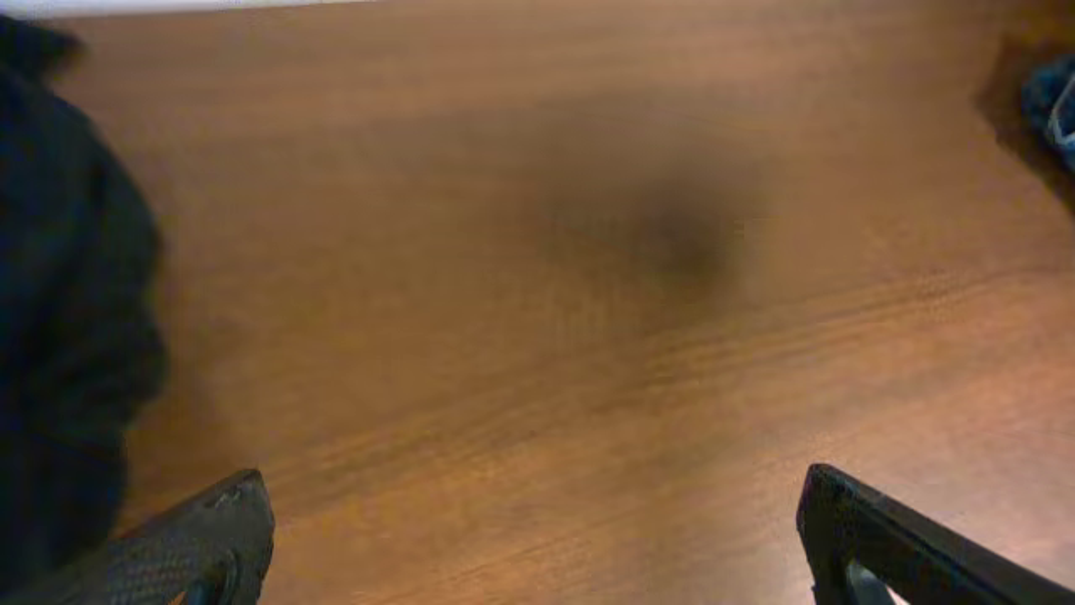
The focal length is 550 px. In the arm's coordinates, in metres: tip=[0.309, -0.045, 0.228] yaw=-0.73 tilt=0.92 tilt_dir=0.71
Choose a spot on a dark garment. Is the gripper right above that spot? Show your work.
Dark garment: at (79, 341)
Spot straight below the gripper: (462, 546)
Offset right in the picture ≈ -0.208 m
Offset up in the picture ≈ 0.092 m
Picture right, in the arm's axes = (cos(yaw), sin(yaw)) = (cos(-0.73), sin(-0.73)) = (0.745, -0.667)
Picture up, in the arm's axes = (-sin(yaw), cos(yaw)) = (0.667, 0.745)
Move = offset right * picture right + offset up * picture up = -0.208 * (0.745, -0.667) + 0.092 * (0.667, 0.745) = (-0.094, 0.207) m
Goal = tip + move = (0.309, -0.045) + (-0.094, 0.207) = (0.215, 0.162) m
Length of the move = sqrt((-0.094)^2 + 0.207^2) = 0.227 m
Lined up (within 0.02 m)? 0.227 >= 0.02, so no
